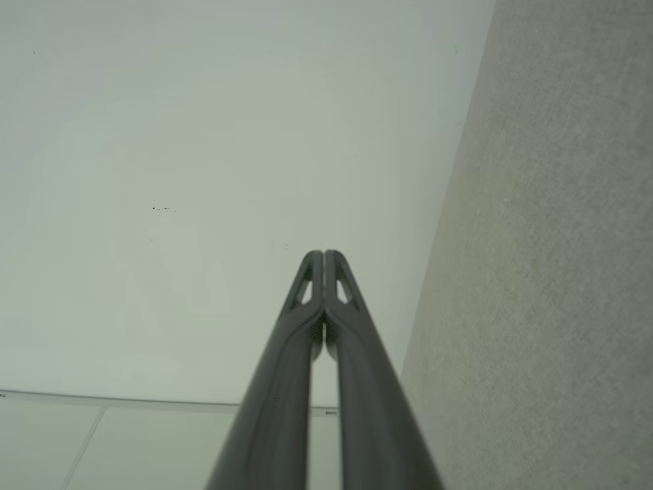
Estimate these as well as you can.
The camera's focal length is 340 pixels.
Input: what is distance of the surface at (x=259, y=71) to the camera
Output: About 52.5 cm.
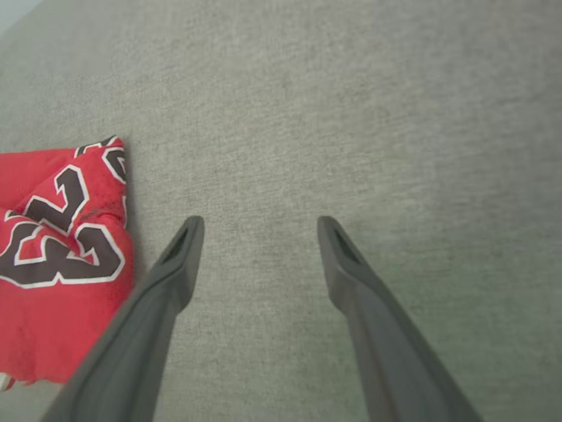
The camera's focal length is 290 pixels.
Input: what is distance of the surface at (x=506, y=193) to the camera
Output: About 11.7 cm.
